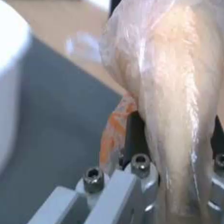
Compared to point (64, 122), how much farther from the lens is point (34, 67)? Roughly is fine.

Approx. 87 millimeters.

As seen in the photo, which lies farther from the camera: point (33, 187) or point (30, 67)?

Point (30, 67).

What's the distance from my viewpoint to point (131, 149)? Roughly is fine.

Approx. 104 millimeters.

Tell me the distance from the viewpoint to point (34, 176). Roughly is fine.

Approx. 257 millimeters.

